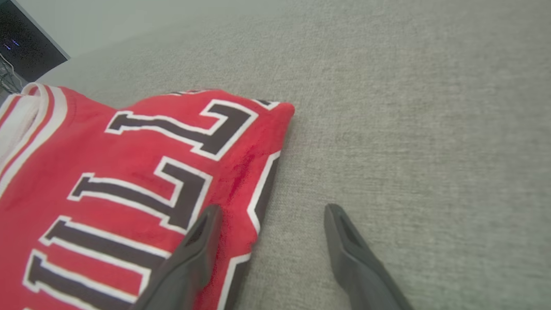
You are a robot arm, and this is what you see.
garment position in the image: x=92, y=198
